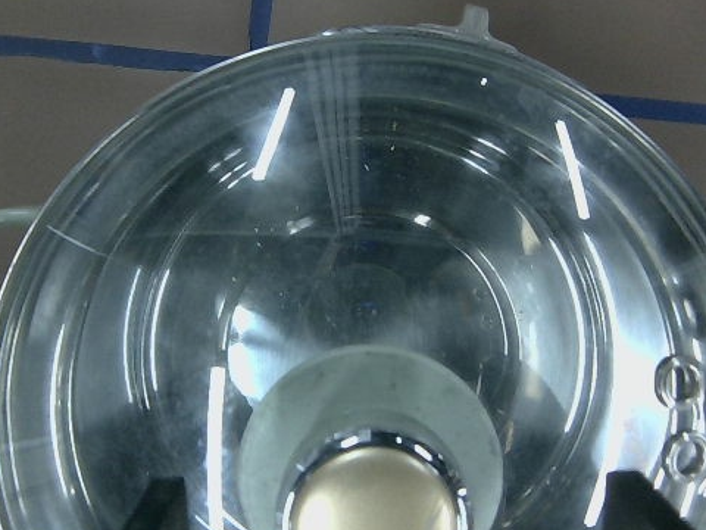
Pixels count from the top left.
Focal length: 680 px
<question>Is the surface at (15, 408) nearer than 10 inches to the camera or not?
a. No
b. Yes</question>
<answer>b. Yes</answer>
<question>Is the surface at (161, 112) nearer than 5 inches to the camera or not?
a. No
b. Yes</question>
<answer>a. No</answer>
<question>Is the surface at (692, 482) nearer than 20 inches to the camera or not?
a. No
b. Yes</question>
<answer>b. Yes</answer>
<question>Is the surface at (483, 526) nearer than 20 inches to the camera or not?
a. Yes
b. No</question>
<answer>a. Yes</answer>
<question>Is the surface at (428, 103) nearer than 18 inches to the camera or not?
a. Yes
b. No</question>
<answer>a. Yes</answer>
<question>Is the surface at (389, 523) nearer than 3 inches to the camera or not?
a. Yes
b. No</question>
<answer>b. No</answer>
